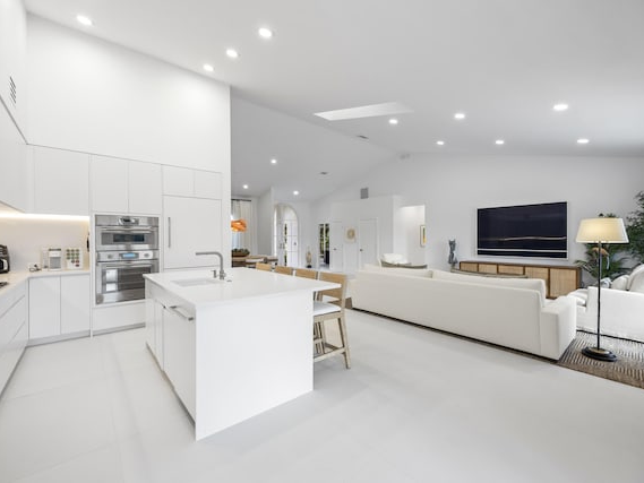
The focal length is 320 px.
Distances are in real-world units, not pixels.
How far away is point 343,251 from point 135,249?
23.4ft

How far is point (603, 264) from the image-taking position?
535 centimetres

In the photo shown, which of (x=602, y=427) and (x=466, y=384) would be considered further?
(x=466, y=384)

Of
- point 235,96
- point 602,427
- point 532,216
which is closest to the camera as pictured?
point 602,427

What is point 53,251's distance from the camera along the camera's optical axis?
12.3 feet

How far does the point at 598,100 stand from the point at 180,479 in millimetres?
4654

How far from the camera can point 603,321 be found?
12.1 feet

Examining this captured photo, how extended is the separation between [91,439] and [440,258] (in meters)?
7.51

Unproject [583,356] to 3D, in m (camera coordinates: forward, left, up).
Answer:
(3.09, -2.61, -1.15)

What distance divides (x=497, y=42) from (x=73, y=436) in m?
4.04

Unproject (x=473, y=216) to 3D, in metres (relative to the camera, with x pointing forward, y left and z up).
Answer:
(7.43, -3.60, 0.59)

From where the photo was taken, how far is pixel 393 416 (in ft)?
6.89

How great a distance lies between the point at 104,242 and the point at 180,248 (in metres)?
0.84

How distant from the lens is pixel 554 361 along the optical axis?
9.78 ft

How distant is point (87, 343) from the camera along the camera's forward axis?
358cm

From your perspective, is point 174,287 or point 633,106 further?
point 633,106

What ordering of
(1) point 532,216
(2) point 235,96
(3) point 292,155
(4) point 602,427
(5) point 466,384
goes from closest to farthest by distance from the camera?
(4) point 602,427
(5) point 466,384
(2) point 235,96
(1) point 532,216
(3) point 292,155

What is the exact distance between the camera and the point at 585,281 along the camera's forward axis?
5866 mm

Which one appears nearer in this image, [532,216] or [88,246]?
[88,246]

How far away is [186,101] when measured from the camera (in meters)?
4.44

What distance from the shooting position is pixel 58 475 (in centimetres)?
165

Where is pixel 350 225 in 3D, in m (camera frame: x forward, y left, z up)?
(10.21, -0.92, 0.51)

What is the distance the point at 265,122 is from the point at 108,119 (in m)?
3.26
